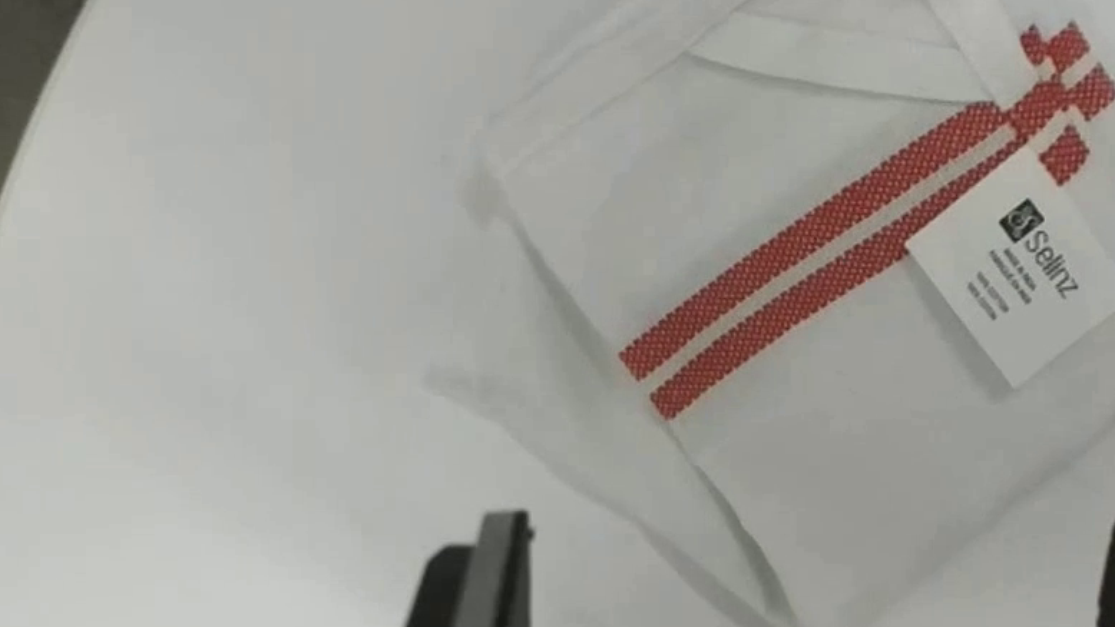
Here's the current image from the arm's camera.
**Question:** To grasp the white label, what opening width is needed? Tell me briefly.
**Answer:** roughly 1.7 inches

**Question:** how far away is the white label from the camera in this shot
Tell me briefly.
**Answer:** Somewhere near 11.8 inches.

